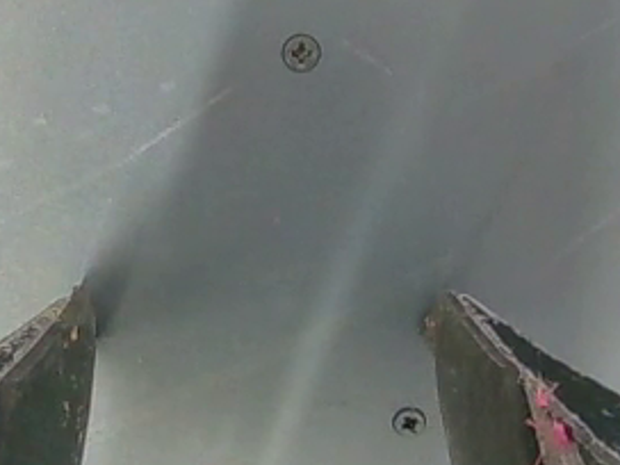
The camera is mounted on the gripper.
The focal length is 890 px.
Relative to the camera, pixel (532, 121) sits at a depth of 15 cm.
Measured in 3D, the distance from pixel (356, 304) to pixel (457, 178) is 3 cm.
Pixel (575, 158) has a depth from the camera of 15 cm.
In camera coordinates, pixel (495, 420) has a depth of 11 cm.
